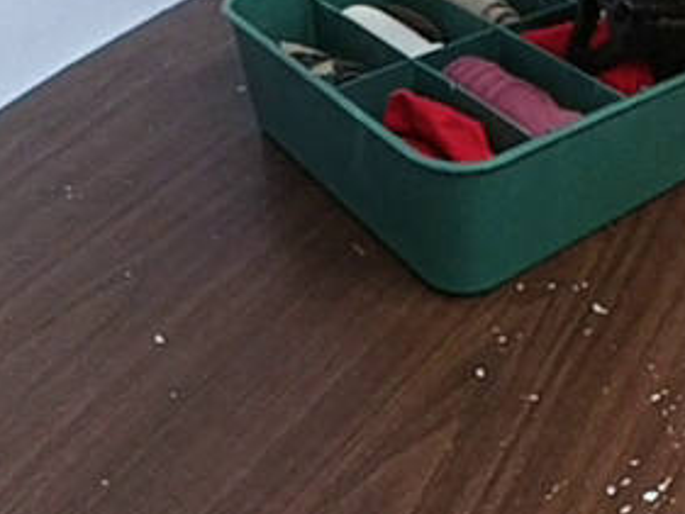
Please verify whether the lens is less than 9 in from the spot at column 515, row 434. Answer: no
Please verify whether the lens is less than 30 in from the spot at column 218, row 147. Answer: yes
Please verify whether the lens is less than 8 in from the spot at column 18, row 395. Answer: no
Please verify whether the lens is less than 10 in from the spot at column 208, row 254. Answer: no
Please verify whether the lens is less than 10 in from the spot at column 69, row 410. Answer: no
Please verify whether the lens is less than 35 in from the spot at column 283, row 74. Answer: yes
